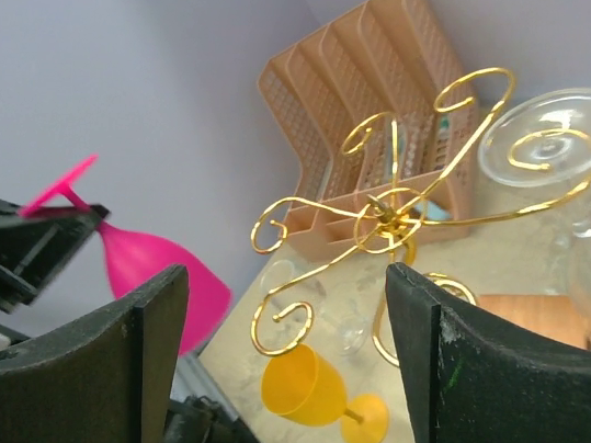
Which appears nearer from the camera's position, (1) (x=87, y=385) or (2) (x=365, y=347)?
(1) (x=87, y=385)

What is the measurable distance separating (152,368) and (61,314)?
2.653 ft

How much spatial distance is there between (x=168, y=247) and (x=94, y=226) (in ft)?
0.196

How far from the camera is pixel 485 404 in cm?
7.4

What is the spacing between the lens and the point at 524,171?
22.6 cm

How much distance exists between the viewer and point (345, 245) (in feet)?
2.538

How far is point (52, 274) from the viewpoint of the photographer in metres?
0.346

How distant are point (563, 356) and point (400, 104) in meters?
0.745

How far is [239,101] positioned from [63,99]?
0.325 m

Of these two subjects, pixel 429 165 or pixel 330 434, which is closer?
pixel 330 434

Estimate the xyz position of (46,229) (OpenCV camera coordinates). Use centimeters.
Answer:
(-19.5, 0.6, 33.2)

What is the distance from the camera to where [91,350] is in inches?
3.03

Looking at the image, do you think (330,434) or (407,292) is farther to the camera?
(330,434)

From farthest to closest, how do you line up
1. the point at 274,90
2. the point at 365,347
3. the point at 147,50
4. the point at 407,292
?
1. the point at 274,90
2. the point at 147,50
3. the point at 365,347
4. the point at 407,292

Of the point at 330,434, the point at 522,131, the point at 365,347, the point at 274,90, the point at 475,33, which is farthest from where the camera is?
the point at 274,90

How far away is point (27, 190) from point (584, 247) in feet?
2.614

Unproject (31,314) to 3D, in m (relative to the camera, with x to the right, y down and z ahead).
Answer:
(-0.481, 0.169, 0.769)

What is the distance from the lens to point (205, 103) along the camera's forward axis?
0.849m

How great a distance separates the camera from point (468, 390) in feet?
0.265

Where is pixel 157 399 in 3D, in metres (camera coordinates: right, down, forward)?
(-0.037, 0.047, 0.112)

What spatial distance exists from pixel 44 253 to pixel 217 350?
1.942ft

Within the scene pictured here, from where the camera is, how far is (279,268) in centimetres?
60.2

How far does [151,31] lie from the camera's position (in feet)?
2.547
